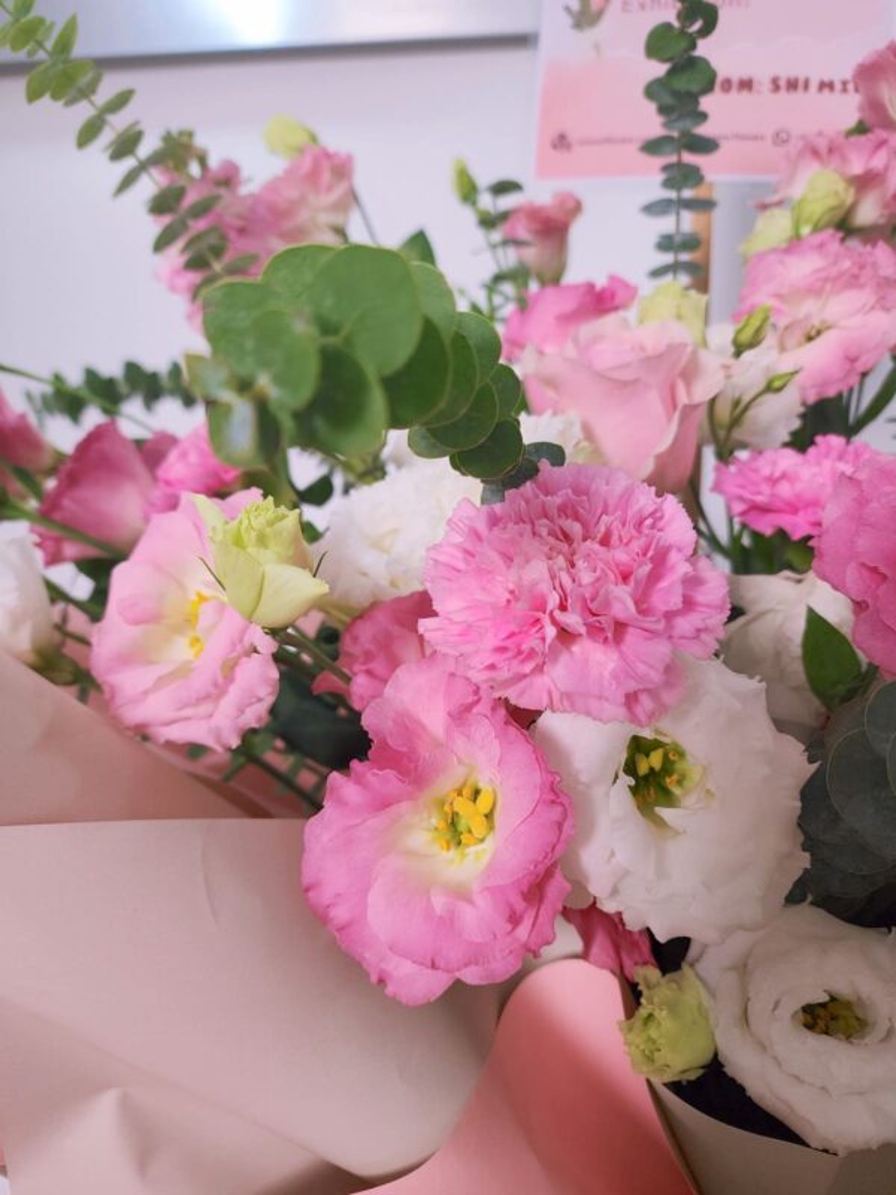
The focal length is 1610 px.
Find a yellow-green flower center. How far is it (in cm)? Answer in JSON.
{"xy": [659, 774], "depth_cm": 39.2}
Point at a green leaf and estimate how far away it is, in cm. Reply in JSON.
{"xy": [369, 305], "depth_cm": 28.4}
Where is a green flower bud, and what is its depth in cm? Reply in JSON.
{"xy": [263, 562], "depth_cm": 35.5}
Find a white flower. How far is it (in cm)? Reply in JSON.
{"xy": [684, 810], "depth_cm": 37.5}
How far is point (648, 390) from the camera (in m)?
0.448
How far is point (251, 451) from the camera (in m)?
0.280
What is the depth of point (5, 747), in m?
0.426
